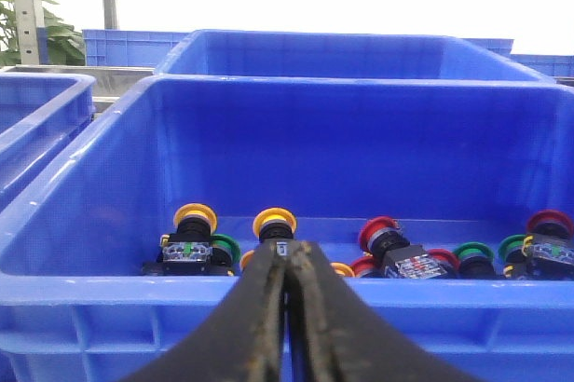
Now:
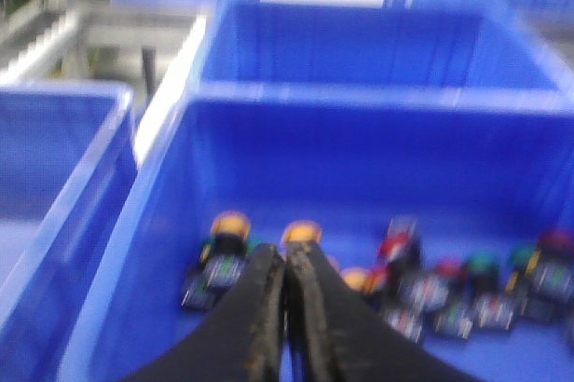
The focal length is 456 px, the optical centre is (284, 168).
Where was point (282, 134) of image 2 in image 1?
[253, 121]
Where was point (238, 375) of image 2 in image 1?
on the gripper
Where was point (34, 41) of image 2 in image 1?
hidden
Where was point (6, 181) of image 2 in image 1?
out of view
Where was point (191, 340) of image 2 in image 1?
on the gripper
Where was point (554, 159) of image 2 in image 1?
[532, 146]
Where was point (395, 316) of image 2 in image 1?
hidden
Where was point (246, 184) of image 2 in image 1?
[215, 183]
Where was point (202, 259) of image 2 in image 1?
[163, 245]
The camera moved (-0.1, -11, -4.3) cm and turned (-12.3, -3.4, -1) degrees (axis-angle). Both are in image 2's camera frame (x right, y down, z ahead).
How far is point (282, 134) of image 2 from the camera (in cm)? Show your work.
Same point in image 1: (253, 121)
Lens distortion: small
With the camera's turn undone = (253, 121) rotated by (12.3, 3.4, 1) degrees = (281, 18)
Disparity in y = 18 - 134 = -116 px
Pixels from centre = 18 - 168 = -150 px
Depth = (focal length · move down - pixels from centre · move ahead) / disparity = (456 · (-11) - (-150) · (-4.3)) / (-116) = (-5016 - 645) / (-116) = -5661 / (-116) = 48.8 cm
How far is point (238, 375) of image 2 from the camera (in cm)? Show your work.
Same point in image 1: it moves with the camera, so can't triangulate
Depth ≈ 6.2 cm
